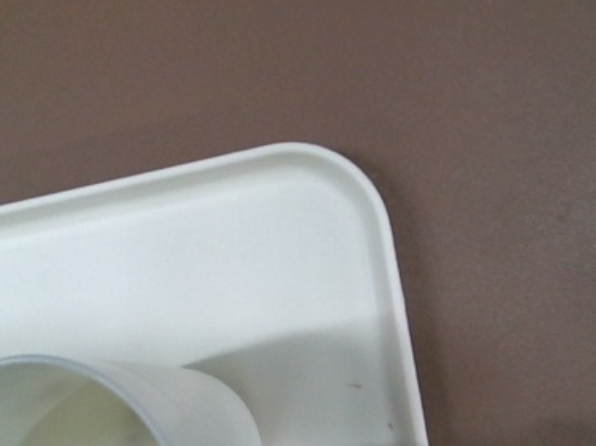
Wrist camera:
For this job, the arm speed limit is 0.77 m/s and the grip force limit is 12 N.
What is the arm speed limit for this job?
The arm speed limit is 0.77 m/s.

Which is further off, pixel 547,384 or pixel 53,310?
Pixel 53,310

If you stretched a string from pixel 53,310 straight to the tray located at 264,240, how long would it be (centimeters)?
8.2 cm

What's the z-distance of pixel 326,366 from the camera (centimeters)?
19.6 cm

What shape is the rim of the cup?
Round

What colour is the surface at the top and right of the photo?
The surface is brown.

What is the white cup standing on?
A white tray

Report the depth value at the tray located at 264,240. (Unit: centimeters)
20.7 cm

